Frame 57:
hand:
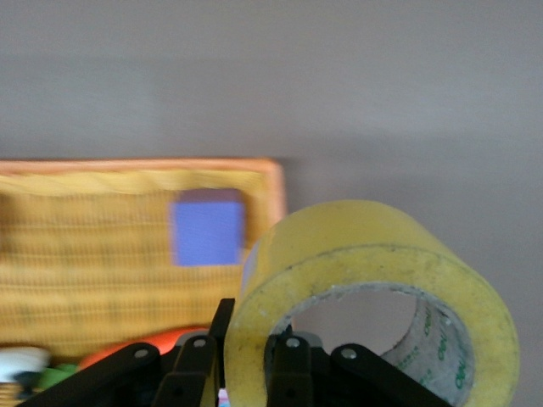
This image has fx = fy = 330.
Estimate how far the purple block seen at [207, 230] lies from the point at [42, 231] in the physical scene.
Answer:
18.9 centimetres
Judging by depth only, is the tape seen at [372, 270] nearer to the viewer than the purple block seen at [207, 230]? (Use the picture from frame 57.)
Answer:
Yes
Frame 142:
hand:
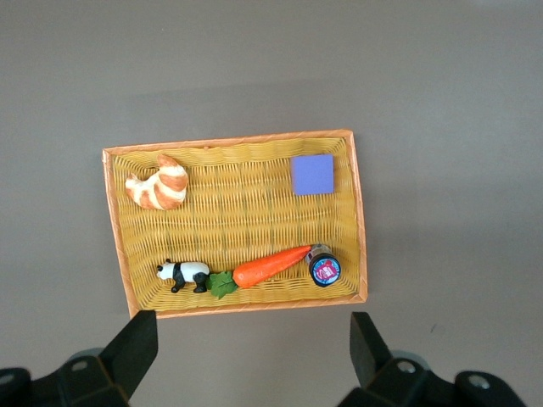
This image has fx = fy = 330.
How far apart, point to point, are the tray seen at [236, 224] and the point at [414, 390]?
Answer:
50.2 centimetres
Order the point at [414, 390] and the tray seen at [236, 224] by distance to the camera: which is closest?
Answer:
The point at [414, 390]
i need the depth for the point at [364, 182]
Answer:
58.5 centimetres
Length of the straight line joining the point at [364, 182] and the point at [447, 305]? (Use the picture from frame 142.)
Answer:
28.5 centimetres
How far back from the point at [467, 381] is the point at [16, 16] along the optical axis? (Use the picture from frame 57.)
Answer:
17.4 centimetres
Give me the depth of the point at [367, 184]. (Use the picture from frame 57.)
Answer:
37.2 centimetres
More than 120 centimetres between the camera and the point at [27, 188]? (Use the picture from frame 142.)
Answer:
No
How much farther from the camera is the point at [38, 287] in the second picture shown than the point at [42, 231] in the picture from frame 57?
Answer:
25.0 centimetres
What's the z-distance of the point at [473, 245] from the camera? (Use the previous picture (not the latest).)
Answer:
40.4 centimetres
